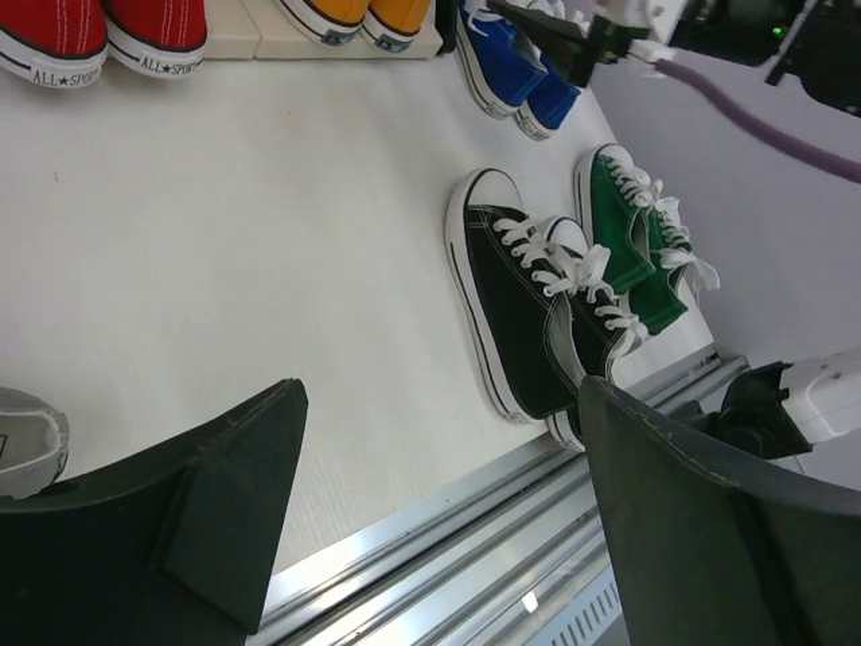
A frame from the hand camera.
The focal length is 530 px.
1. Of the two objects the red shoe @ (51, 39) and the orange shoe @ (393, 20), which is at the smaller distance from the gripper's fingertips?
red shoe
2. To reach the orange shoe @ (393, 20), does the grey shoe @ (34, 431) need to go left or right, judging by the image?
right
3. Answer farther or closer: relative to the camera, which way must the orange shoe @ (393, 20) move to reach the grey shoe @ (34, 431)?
closer
